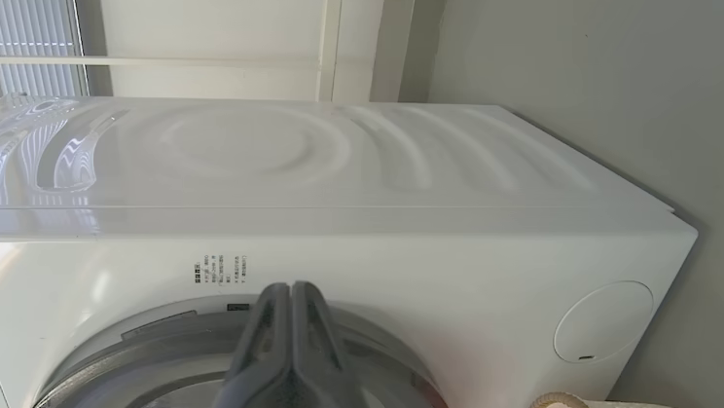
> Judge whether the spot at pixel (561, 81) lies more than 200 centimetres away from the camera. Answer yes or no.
no
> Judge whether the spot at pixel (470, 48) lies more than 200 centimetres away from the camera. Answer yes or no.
no
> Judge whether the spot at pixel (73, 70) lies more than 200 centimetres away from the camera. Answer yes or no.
no
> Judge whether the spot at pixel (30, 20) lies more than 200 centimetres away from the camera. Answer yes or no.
no
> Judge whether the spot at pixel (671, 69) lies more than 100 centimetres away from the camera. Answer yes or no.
no
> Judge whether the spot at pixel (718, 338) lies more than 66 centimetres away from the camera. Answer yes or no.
no
